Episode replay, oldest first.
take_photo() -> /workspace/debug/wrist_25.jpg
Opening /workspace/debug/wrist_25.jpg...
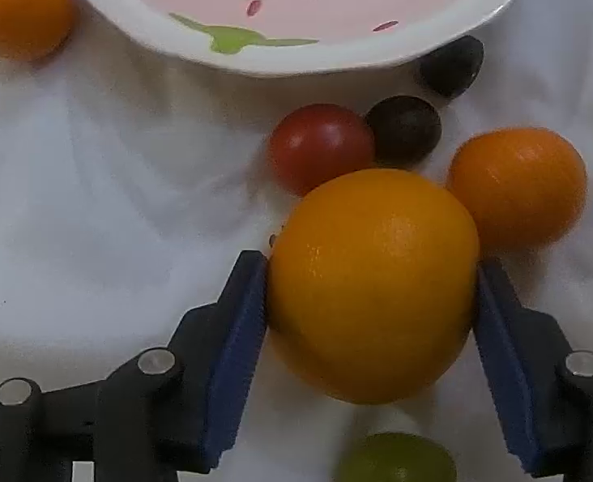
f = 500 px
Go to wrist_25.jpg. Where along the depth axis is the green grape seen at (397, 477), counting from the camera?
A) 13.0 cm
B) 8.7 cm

A) 13.0 cm

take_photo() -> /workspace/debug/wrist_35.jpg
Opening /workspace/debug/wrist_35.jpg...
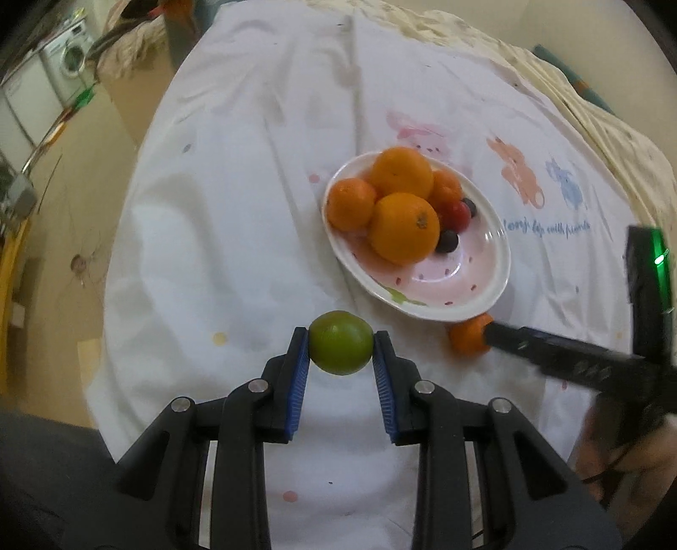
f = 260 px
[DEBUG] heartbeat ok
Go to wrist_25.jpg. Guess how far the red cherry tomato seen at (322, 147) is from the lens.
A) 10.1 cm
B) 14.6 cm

B) 14.6 cm

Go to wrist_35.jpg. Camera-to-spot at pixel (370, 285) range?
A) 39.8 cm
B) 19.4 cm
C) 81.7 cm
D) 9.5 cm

B) 19.4 cm

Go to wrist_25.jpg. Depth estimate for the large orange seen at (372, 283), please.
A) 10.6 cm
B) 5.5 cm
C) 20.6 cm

A) 10.6 cm

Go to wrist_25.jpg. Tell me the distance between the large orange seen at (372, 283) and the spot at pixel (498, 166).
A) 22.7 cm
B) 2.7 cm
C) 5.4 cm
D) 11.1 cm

C) 5.4 cm

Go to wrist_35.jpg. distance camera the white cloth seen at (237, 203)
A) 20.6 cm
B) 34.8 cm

A) 20.6 cm

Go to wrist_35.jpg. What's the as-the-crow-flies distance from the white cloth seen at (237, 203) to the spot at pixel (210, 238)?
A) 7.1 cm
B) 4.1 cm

B) 4.1 cm

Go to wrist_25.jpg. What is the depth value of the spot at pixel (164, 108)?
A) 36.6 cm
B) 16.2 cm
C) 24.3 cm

B) 16.2 cm

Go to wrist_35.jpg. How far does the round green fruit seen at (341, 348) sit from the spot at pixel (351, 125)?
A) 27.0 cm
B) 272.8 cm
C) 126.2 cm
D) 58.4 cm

A) 27.0 cm

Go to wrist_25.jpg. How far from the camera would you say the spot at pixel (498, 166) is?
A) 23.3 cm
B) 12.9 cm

B) 12.9 cm

